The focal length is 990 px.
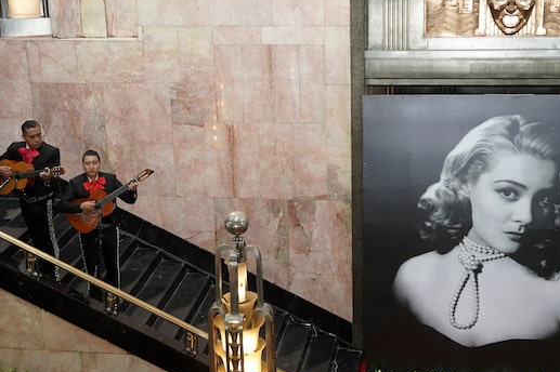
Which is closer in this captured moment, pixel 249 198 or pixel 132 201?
pixel 132 201

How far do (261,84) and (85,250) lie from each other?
2689 mm

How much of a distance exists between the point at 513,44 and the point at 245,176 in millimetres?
3283

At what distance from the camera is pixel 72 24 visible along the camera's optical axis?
11397 mm

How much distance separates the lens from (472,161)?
10.7 meters

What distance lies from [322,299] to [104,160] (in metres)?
3.02

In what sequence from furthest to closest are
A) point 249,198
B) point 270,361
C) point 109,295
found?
point 249,198 > point 109,295 > point 270,361

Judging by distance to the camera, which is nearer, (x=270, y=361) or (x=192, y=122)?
(x=270, y=361)

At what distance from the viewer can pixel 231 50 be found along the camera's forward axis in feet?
36.0

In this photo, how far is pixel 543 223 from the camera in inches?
422

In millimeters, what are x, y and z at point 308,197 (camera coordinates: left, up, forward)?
(-319, -129, 11268)

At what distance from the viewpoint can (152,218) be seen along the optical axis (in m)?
11.7

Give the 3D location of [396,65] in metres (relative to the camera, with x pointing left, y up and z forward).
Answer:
(-1.26, 1.31, 10.74)

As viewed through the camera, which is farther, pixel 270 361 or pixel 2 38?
pixel 2 38

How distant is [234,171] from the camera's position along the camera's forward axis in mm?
11311

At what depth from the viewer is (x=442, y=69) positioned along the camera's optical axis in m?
10.7

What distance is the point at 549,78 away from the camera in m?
10.5

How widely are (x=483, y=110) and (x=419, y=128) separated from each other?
69 cm

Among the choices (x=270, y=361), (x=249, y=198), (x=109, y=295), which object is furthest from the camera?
(x=249, y=198)

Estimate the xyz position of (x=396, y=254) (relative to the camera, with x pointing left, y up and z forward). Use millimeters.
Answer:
(-1307, -769, 11119)

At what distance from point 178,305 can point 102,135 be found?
2.20m

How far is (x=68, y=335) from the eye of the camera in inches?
388

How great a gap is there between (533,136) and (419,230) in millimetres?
1595
